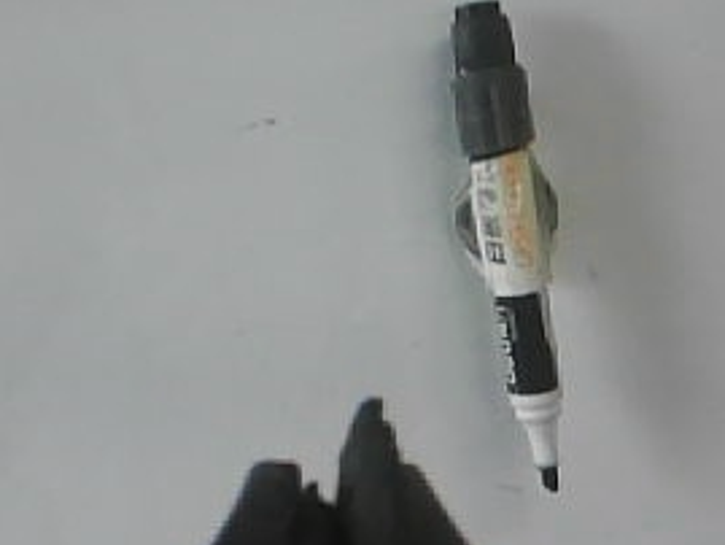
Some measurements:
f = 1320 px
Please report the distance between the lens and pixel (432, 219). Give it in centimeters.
Around 37.9 cm

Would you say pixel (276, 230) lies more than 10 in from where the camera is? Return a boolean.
True

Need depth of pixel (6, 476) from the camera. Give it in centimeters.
Around 39.7 cm

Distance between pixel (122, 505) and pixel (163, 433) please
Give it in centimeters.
Around 2.6 cm

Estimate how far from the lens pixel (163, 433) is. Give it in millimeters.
Around 394 mm

